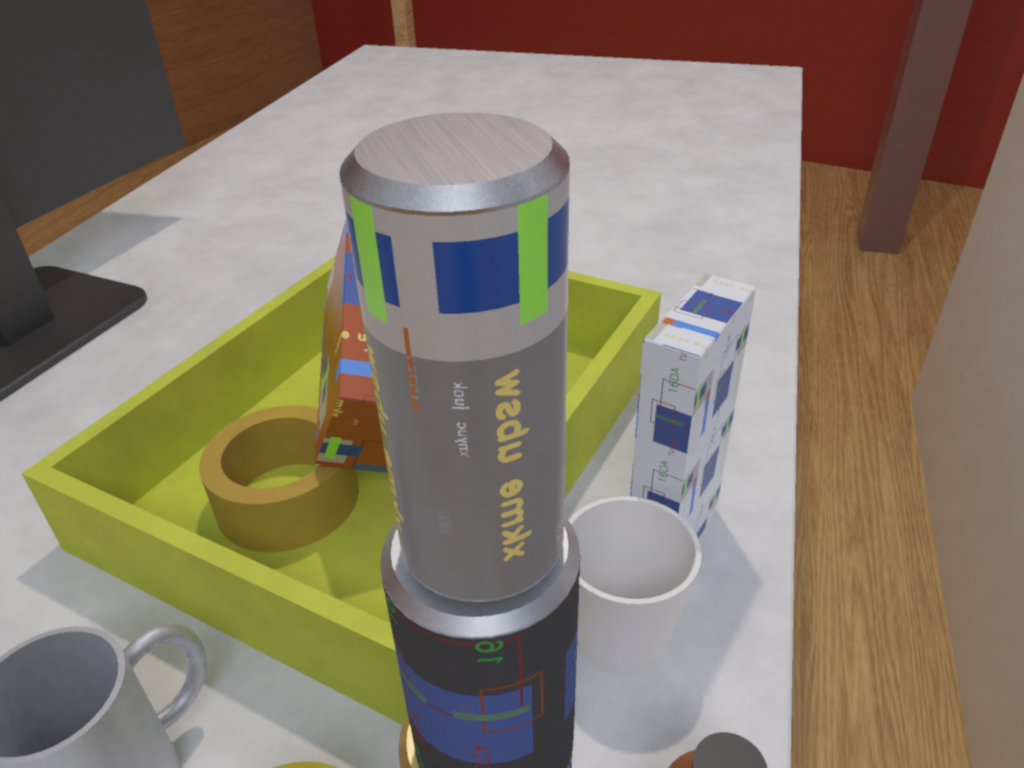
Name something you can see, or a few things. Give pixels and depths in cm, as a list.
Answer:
- mug (77,686): 42.3 cm

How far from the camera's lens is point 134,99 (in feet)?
2.856

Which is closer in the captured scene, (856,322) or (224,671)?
(224,671)

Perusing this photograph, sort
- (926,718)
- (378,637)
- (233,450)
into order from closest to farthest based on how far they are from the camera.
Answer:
(378,637) < (233,450) < (926,718)

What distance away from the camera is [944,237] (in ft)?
7.872

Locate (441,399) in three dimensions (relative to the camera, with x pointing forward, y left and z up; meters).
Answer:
(0.195, 0.017, -0.004)

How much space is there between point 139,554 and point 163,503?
0.101 metres

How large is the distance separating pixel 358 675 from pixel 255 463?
225 mm

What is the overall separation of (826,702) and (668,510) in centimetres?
93.0

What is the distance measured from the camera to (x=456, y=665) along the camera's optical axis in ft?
0.822

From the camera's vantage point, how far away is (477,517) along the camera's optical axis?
0.219 meters

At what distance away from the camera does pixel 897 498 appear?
1.554 metres

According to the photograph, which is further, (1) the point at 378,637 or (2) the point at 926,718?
(2) the point at 926,718

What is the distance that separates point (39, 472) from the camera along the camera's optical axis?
53.1 cm

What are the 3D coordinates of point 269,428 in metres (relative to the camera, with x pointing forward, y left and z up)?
(0.611, 0.184, -0.034)

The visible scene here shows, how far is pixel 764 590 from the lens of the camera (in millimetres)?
531

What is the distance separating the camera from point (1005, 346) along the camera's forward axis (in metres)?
1.257

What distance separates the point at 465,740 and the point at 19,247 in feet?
2.310
